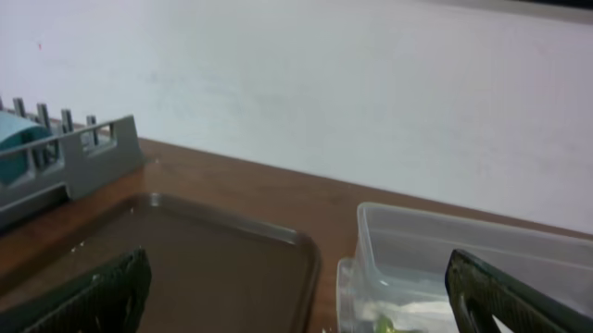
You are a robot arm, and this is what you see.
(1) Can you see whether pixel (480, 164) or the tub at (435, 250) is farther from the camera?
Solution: pixel (480, 164)
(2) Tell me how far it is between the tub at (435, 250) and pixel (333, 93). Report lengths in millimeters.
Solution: 329 mm
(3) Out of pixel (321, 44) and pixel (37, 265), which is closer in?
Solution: pixel (37, 265)
